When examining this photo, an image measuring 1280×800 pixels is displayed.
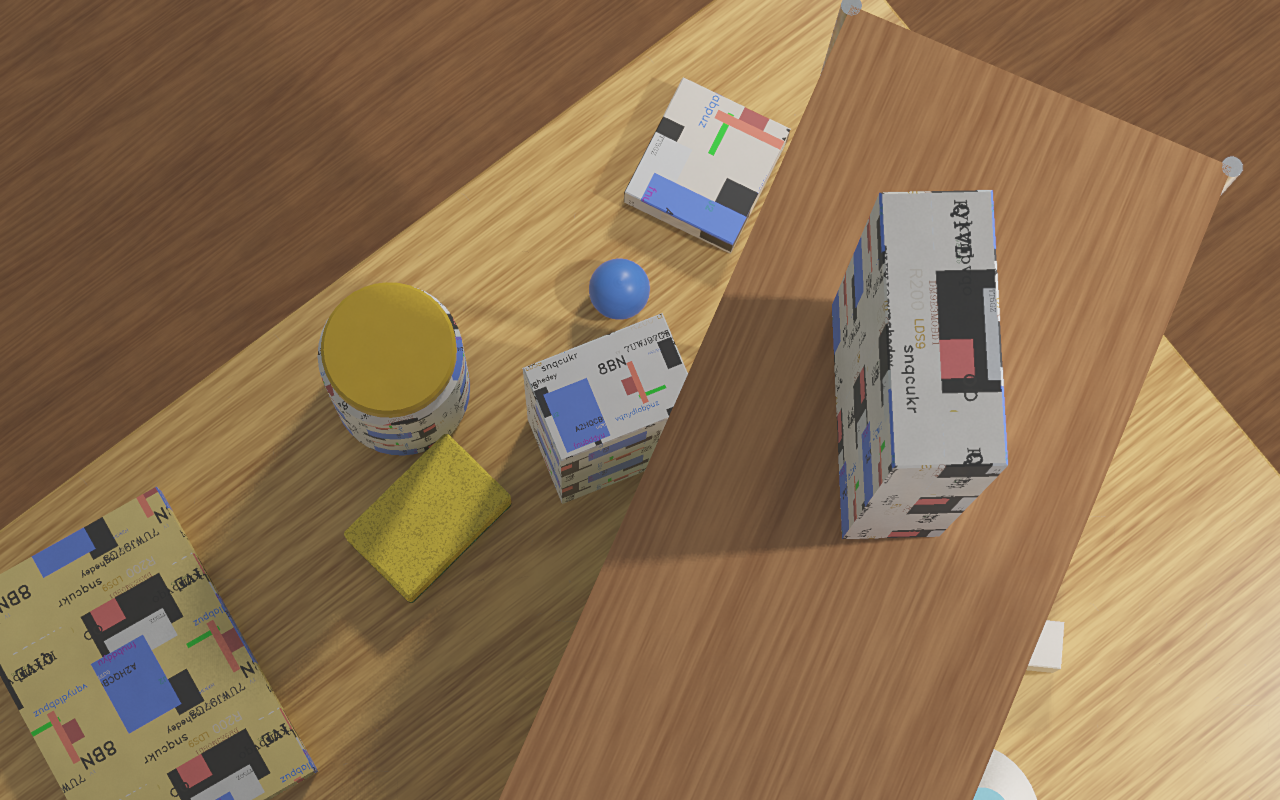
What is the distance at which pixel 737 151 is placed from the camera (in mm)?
1754

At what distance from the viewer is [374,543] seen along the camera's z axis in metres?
1.698

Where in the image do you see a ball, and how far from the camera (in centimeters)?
(619, 289), 172.2 centimeters

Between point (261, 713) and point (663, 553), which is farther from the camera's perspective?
point (261, 713)

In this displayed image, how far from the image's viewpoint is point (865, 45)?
1.060 metres

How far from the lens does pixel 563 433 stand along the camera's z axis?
5.157 feet

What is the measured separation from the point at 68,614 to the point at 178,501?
3.97 inches

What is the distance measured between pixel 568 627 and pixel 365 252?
3.547 feet

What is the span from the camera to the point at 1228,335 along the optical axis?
273.8 cm

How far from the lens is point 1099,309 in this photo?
1042mm

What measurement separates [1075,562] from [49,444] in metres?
1.294

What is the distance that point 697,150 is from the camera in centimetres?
175.4

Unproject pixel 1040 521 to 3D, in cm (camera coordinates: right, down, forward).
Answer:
(15.3, 4.6, 102.6)

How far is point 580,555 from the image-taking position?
5.672ft

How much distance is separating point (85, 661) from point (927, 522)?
84.7cm

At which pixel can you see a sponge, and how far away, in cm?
(428,518), 170.1 cm

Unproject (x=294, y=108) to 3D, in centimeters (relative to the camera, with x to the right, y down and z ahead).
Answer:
(-35.5, -30.0, 276.0)

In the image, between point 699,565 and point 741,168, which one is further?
point 741,168

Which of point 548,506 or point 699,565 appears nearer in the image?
point 699,565
